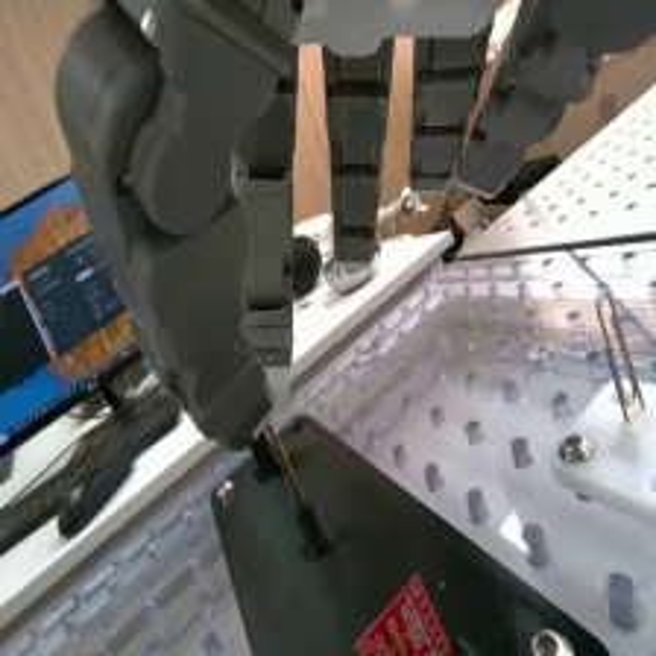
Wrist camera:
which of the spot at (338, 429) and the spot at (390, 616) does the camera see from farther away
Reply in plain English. The spot at (338, 429) is deeper.
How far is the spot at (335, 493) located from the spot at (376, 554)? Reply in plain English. It comes to 4.1 centimeters.
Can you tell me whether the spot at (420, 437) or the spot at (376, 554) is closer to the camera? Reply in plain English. The nearer one is the spot at (376, 554).
